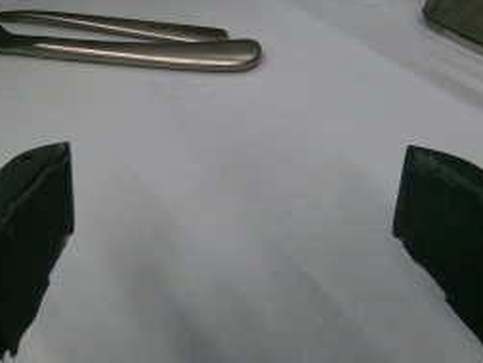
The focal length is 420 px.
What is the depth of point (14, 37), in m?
0.21
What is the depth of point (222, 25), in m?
0.21
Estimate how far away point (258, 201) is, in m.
0.14
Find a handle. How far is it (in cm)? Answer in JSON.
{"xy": [228, 54], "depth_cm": 18.6}
